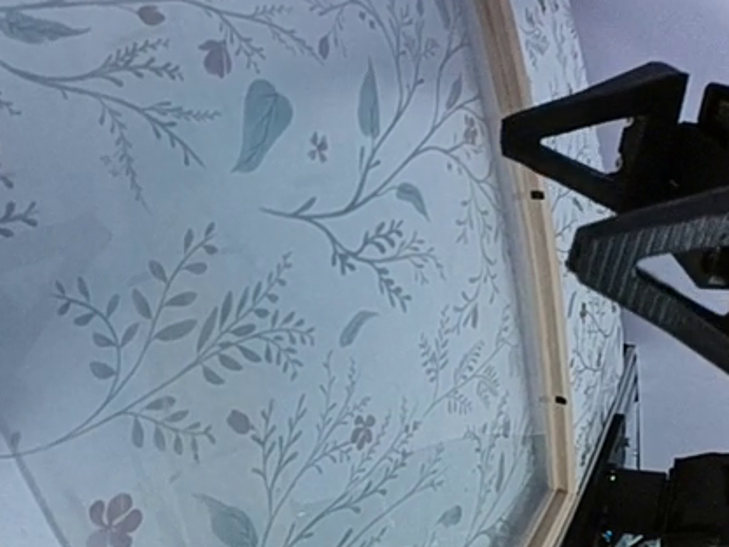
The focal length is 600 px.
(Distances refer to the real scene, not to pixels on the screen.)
- distance between point (724, 491) and point (661, 418): 0.277 m
- point (211, 481) camera distance: 0.155 m
- closest between point (319, 463) and point (4, 400): point (4, 400)
- point (438, 379) depth value: 0.261 m
- nearer of point (724, 491) and point (661, 418): point (724, 491)
- point (393, 363) distance to camera: 0.230 m
